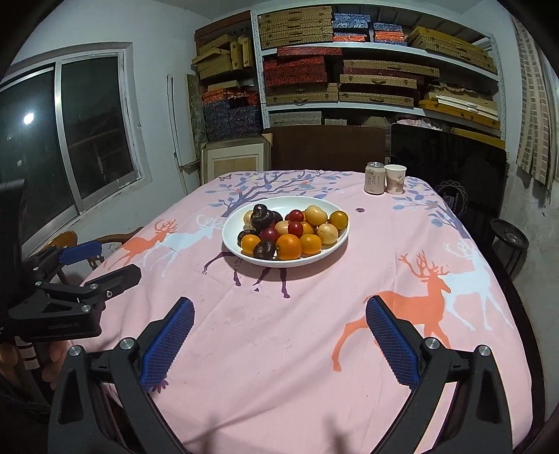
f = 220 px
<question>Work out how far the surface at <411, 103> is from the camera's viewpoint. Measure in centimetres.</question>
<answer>103.3</answer>
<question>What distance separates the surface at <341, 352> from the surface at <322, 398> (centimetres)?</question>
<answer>6.3</answer>
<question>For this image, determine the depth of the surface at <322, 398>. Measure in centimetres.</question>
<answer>17.6</answer>
